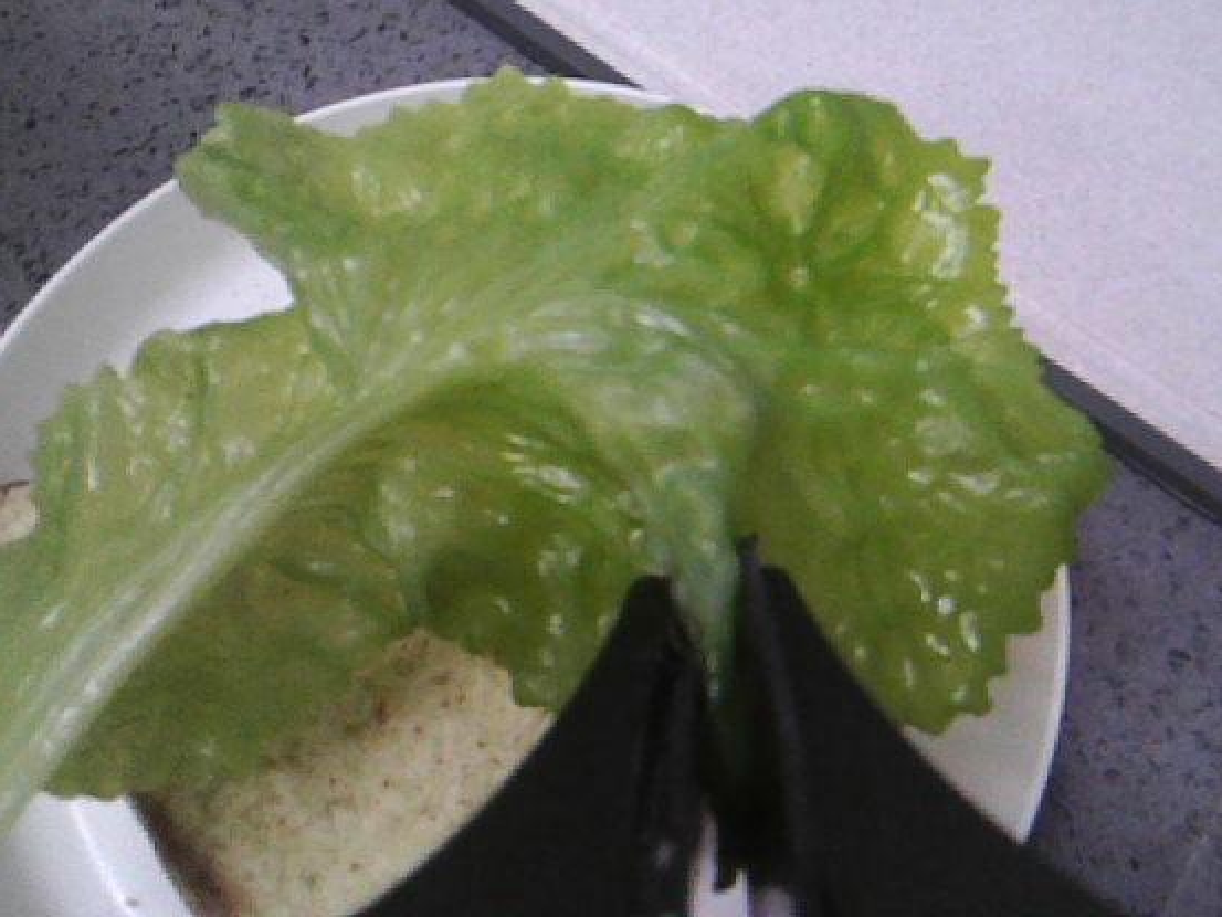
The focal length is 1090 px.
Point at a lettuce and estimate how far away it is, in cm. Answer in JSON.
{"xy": [599, 341], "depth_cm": 12.6}
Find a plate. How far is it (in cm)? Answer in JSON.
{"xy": [166, 266], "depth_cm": 20.4}
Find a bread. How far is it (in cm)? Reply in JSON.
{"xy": [310, 838], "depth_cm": 15.2}
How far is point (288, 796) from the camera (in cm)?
15.5
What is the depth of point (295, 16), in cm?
25.1
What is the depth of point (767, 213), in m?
0.143
